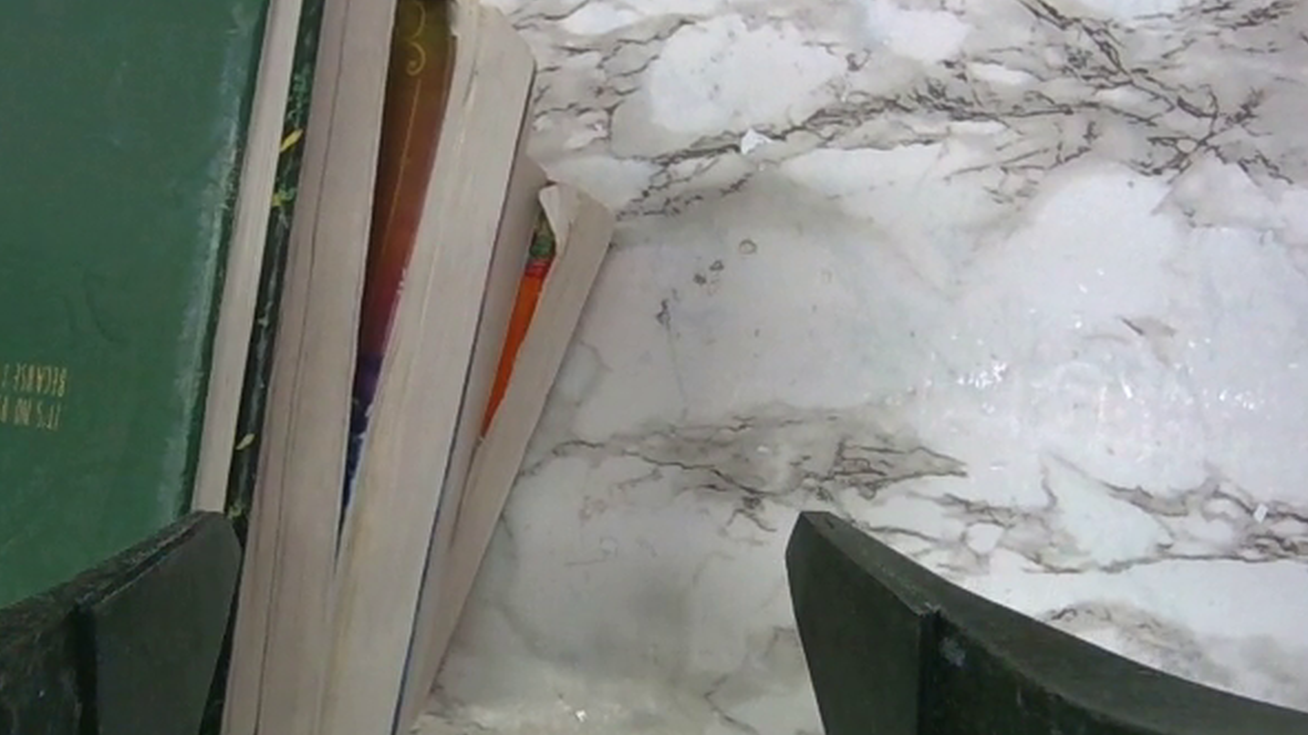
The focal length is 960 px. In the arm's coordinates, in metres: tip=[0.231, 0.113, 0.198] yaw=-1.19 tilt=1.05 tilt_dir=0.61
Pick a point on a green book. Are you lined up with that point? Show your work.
Green book: at (5, 255)
Spot straight below the gripper: (722, 533)
Error right in the picture ≈ -0.094 m
Error up in the picture ≈ 0.051 m
Picture right, in the arm's axes = (cos(yaw), sin(yaw)) = (cos(-1.19), sin(-1.19)) = (0.372, -0.928)
Picture up, in the arm's axes = (-sin(yaw), cos(yaw)) = (0.928, 0.372)
Move = error right * picture right + error up * picture up = -0.094 * (0.372, -0.928) + 0.051 * (0.928, 0.372) = (0.012, 0.106) m
New position = tip + move = (0.231, 0.113) + (0.012, 0.106) = (0.243, 0.219) m
Length of the move = sqrt(0.012^2 + 0.106^2) = 0.107 m
Lined up (within 0.02 m)? 0.107 >= 0.02, so no
